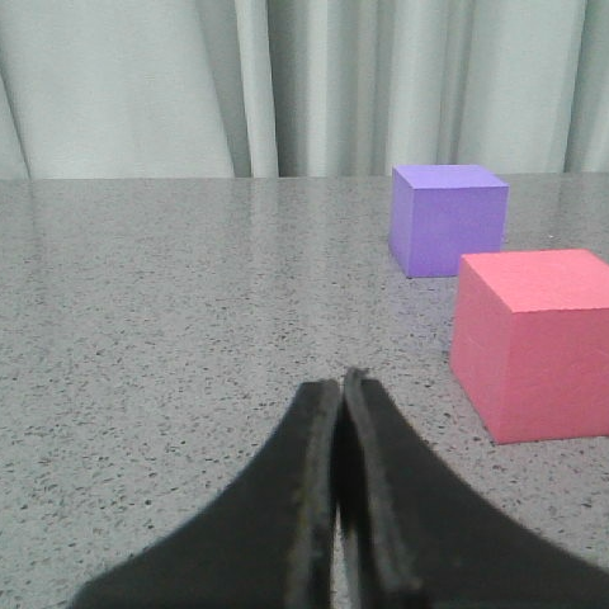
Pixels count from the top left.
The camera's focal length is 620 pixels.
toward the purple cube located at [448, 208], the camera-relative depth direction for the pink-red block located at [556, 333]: farther
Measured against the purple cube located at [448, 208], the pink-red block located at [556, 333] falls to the right in the image.
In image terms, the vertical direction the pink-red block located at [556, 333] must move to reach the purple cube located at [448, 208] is up.
